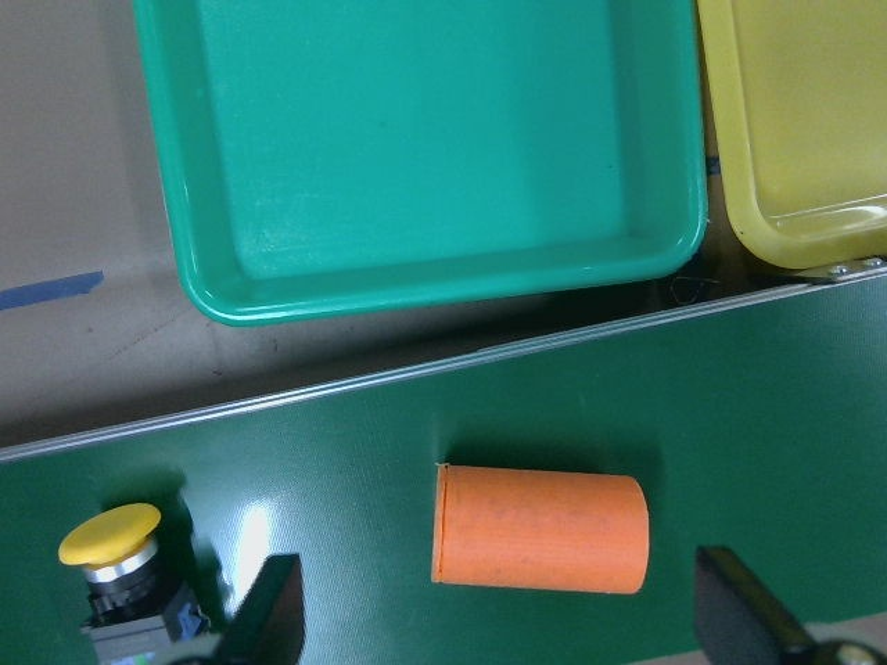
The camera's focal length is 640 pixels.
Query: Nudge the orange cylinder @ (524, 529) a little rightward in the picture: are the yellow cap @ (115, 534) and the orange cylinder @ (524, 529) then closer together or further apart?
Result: further apart
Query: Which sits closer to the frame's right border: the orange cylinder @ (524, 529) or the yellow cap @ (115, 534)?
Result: the orange cylinder
